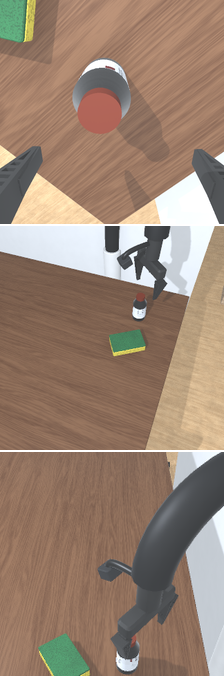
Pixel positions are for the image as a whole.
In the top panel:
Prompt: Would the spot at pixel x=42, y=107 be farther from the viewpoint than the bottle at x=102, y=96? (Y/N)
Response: Y

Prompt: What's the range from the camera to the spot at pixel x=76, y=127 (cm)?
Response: 26.3 centimetres

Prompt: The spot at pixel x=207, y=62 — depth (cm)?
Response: 23.3 centimetres

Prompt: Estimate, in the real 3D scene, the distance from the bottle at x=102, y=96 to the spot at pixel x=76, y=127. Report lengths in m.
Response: 0.133 metres

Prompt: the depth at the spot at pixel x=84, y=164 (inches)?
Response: 11.1 inches

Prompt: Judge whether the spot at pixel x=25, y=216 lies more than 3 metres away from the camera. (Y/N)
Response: N

